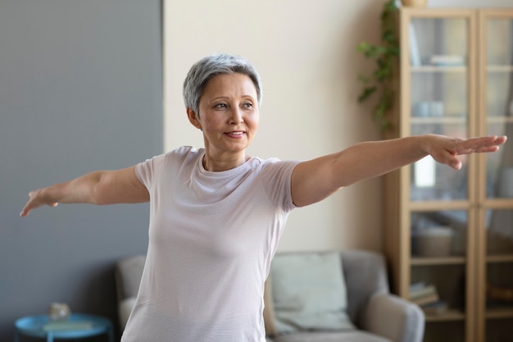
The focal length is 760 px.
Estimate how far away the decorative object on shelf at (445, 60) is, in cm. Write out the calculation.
Opposite edges: (430, 60), (465, 60)
Physical size ≈ 19.6 cm
Apparent size = 465 - 430 = 35 px
Distance from the camera = focal length * physical size / apparent size = 760 * 19.6 / 35 = 425.6 cm
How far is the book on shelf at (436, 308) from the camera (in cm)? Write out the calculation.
Opposite edges: (424, 311), (447, 304)
Physical size ≈ 14.1 cm
Apparent size = sqrt((447 - 424)^2 + (311 - 304)^2) = 24 px
Distance from the camera = focal length * physical size / apparent size = 760 * 14.1 / 24 = 446.5 cm
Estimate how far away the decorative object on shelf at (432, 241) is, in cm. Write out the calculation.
Opposite edges: (411, 241), (452, 241)
Physical size ≈ 23.1 cm
Apparent size = 452 - 411 = 41 px
Distance from the camera = focal length * physical size / apparent size = 760 * 23.1 / 41 = 428.2 cm
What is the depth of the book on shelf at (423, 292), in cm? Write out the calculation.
Opposite edges: (409, 294), (438, 294)
Physical size ≈ 16.6 cm
Apparent size = 438 - 409 = 29 px
Distance from the camera = focal length * physical size / apparent size = 760 * 16.6 / 29 = 435.0 cm
